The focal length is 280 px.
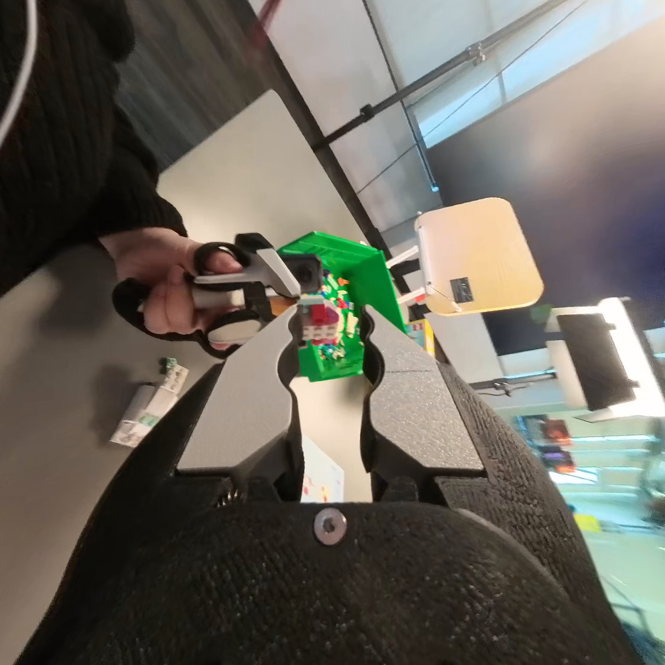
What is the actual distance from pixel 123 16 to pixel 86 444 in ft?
0.99

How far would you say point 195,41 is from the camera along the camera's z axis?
152.0 centimetres

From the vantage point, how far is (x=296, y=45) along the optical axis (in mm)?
2158

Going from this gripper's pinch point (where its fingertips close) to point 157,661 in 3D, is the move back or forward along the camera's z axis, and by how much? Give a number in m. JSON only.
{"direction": "back", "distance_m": 0.116}

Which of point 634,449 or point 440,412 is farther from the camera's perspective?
point 634,449

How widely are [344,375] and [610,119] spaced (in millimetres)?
1635

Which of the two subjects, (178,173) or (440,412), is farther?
(178,173)

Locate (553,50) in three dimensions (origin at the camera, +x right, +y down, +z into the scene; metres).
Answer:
(1.593, -2.032, 2.013)

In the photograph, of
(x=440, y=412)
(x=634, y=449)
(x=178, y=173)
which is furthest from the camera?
(x=634, y=449)

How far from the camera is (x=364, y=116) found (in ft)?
2.85

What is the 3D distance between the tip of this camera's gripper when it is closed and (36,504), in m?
0.24

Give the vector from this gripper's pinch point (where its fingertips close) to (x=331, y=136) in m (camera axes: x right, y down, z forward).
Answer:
(-0.004, -0.643, 0.783)

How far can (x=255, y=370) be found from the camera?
92mm

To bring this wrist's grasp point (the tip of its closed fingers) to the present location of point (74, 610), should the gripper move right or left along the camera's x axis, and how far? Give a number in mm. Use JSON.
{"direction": "left", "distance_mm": 40}

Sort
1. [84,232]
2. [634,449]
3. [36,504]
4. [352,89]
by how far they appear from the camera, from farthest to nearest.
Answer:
[634,449] → [352,89] → [84,232] → [36,504]

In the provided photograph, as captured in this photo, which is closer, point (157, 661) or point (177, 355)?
point (157, 661)

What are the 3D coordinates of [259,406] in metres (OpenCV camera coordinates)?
(-0.020, 0.021, 0.079)

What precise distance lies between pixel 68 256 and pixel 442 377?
0.31m

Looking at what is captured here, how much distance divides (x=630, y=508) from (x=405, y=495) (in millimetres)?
7474

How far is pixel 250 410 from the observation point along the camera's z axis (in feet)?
0.26

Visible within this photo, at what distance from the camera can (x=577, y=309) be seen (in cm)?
53.2

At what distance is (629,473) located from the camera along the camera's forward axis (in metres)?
4.96

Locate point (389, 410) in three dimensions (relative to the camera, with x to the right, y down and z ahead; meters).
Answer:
(0.016, 0.022, 0.078)

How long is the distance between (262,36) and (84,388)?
9.805 ft

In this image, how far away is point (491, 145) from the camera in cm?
127.9

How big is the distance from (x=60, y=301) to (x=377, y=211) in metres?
3.18

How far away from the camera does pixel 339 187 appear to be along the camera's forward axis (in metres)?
2.71
